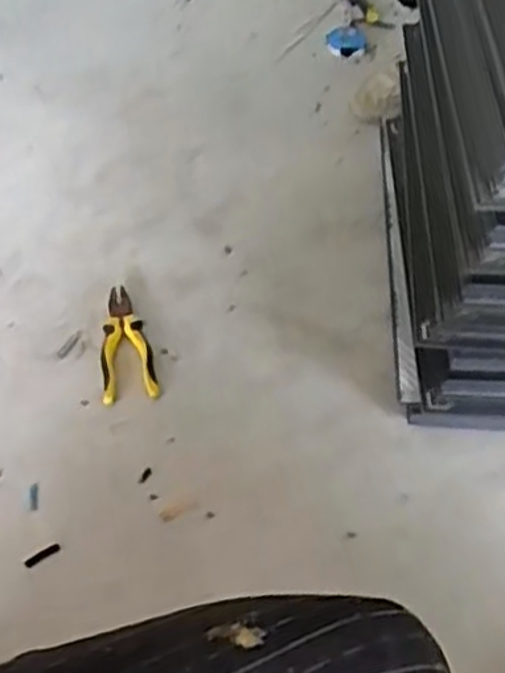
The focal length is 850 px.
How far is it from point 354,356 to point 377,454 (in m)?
0.150

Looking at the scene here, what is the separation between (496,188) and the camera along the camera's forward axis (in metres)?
0.690

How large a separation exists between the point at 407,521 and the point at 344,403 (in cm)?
17.7

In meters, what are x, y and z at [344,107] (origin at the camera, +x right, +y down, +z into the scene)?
(0.150, -0.376, 1.414)

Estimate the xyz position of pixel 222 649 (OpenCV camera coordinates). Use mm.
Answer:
(-12, 122, 331)

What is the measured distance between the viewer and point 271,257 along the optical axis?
1.227 m

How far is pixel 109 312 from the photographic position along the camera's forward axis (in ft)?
3.777

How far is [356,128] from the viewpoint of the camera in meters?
1.393

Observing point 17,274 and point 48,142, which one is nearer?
point 17,274

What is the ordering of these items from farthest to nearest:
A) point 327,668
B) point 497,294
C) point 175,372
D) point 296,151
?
point 296,151 > point 175,372 > point 497,294 > point 327,668

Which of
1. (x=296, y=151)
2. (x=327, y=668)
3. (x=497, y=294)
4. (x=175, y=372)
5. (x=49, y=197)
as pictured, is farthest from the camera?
(x=296, y=151)

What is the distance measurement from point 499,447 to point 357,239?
36.6 centimetres

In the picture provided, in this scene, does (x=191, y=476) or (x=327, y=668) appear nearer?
(x=327, y=668)

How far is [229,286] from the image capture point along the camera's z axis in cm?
119.3

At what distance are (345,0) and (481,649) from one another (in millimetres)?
1255

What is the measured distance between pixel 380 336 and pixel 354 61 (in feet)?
2.103

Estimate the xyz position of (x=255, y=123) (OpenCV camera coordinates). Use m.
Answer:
(0.005, -0.387, 1.549)

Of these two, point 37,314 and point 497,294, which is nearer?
point 497,294

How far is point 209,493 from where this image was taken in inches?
38.13

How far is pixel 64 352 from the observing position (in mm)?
1101

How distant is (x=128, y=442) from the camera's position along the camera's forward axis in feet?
3.305

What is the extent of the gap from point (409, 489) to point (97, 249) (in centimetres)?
54.6

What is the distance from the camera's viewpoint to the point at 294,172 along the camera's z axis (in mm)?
1355
